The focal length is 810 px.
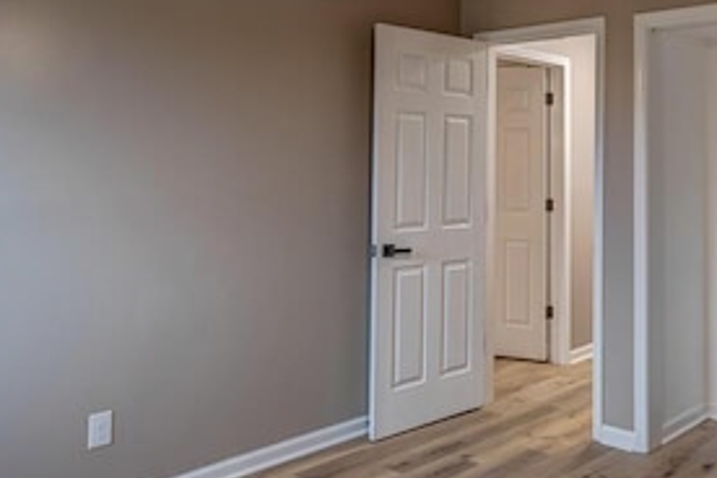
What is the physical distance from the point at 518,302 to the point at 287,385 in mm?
2188

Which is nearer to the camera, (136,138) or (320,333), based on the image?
(136,138)

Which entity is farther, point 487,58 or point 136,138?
point 487,58

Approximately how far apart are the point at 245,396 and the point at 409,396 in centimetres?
87

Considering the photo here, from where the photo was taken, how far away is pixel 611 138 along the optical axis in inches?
153

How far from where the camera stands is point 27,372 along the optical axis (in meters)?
3.28

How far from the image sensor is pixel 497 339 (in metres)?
5.77

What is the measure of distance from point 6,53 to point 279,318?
5.24 ft

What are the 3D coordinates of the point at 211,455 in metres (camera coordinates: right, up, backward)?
(-0.58, -0.90, -3.82)

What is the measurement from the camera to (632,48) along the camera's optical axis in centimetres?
372

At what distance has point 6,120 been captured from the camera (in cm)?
313

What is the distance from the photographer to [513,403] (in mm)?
4720

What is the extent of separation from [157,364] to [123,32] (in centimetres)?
135

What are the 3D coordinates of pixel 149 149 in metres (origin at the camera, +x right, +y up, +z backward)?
(-0.81, 0.38, -3.49)

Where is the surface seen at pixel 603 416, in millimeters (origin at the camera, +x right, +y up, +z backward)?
(1242, -892, -4036)

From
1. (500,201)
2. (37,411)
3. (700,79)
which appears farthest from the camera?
(500,201)

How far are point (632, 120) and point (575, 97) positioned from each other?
1.75m

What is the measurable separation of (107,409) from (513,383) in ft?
8.33

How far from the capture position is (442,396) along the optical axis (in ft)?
14.6

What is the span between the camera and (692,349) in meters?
4.21

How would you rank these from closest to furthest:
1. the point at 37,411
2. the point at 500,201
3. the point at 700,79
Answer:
the point at 37,411 → the point at 700,79 → the point at 500,201

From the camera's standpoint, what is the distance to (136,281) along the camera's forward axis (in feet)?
11.5

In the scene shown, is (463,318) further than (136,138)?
Yes
